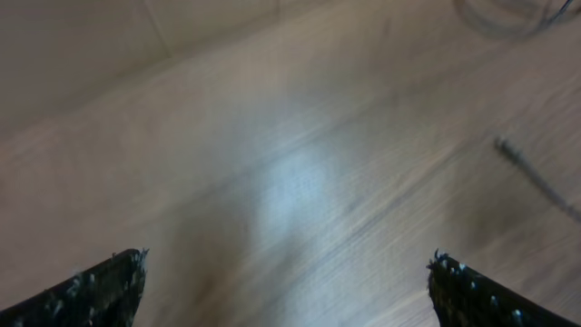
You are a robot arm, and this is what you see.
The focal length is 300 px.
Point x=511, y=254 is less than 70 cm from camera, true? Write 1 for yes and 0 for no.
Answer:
1
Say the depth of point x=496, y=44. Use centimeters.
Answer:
Somewhere near 39.9 cm.
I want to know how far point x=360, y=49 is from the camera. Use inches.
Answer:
14.9 in from the camera.
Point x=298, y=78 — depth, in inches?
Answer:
Estimated at 14.3 in.
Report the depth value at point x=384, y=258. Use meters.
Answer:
It's about 0.332 m away.
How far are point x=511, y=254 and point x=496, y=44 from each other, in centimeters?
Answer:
Estimated: 27.7 cm.
